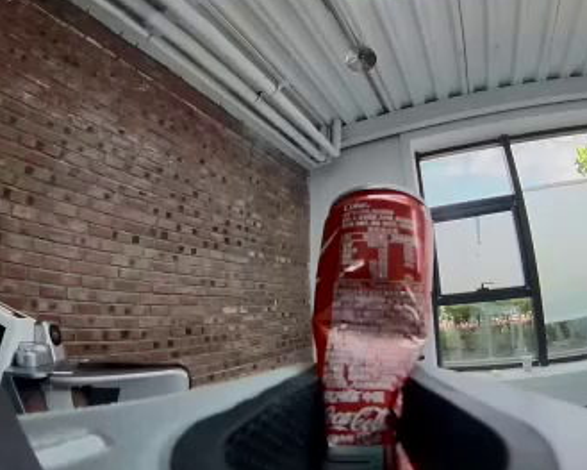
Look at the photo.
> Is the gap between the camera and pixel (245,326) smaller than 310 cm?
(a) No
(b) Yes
(b)
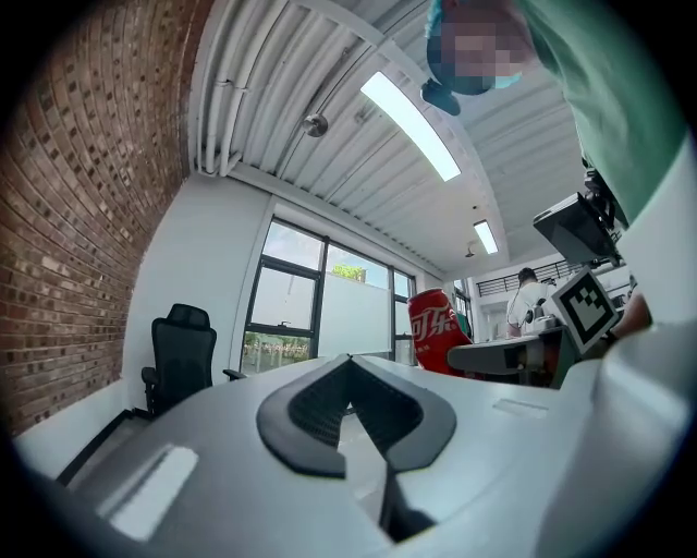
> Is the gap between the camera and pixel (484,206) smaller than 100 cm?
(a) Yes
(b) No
(b)
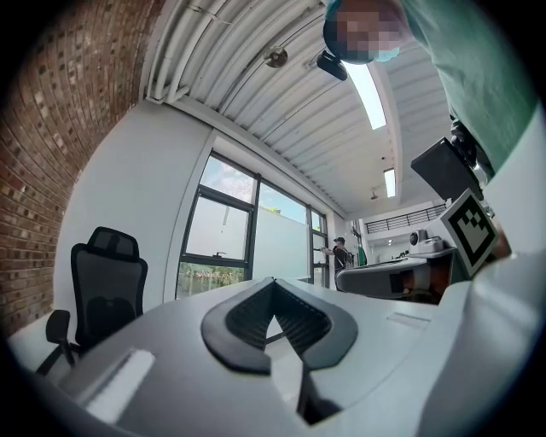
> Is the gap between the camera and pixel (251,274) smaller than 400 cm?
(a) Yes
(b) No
(a)
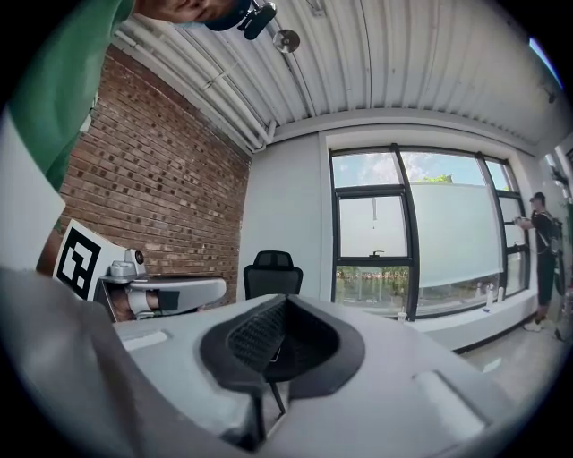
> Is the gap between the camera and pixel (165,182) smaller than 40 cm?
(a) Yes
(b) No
(b)
